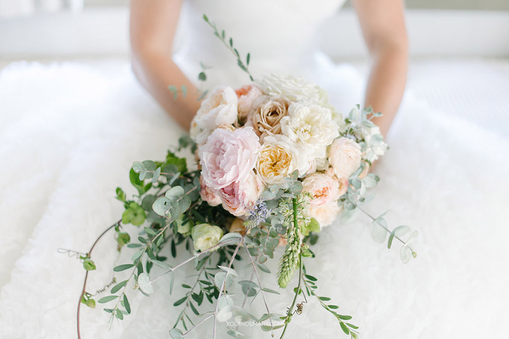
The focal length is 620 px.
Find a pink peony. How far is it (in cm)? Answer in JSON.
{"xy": [229, 156], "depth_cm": 82.0}
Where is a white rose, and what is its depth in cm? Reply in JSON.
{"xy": [294, 89], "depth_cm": 92.5}
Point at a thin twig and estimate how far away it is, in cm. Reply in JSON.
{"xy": [257, 279], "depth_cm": 85.7}
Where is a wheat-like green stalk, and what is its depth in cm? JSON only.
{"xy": [290, 250], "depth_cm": 84.1}
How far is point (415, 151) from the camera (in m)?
1.170
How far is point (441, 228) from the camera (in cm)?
101.1
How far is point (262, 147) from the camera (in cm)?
85.2
